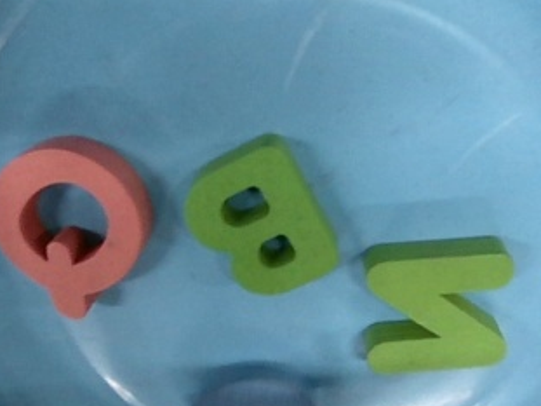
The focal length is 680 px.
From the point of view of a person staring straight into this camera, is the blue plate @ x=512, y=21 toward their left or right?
left
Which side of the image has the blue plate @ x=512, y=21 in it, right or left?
right
